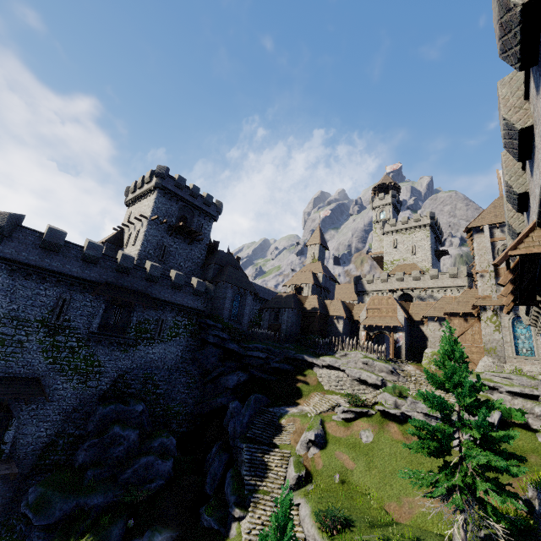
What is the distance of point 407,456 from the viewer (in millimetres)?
19938

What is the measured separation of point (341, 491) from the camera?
62.2 feet

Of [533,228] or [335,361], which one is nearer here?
[533,228]

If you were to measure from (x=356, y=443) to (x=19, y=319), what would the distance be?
28710 mm

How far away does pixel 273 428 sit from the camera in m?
26.3

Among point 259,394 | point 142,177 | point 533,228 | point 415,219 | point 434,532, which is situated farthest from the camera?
point 415,219

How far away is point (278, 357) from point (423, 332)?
21.1 metres

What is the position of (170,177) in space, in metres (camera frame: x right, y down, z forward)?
(-14.18, -13.22, 38.28)

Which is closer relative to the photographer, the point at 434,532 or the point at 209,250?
the point at 434,532

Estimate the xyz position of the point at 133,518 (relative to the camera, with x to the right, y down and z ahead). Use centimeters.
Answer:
(-1030, 1860, 2028)

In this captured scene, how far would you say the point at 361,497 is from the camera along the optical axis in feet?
59.2

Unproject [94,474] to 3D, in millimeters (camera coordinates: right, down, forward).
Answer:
(-13357, 15471, 20500)

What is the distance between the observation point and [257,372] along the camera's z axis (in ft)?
111

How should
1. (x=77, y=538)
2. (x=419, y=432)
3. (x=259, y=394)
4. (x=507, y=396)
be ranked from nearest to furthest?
(x=419, y=432), (x=77, y=538), (x=507, y=396), (x=259, y=394)

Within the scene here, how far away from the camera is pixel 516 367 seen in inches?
943

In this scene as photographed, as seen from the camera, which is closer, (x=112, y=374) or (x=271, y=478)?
(x=271, y=478)

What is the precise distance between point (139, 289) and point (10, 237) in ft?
34.9

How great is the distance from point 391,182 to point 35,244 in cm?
7405

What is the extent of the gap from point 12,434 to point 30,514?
5.80 metres

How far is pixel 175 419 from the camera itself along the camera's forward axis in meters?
29.0

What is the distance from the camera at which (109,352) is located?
25.8 metres

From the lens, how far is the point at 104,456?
848 inches

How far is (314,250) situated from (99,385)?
4566 cm
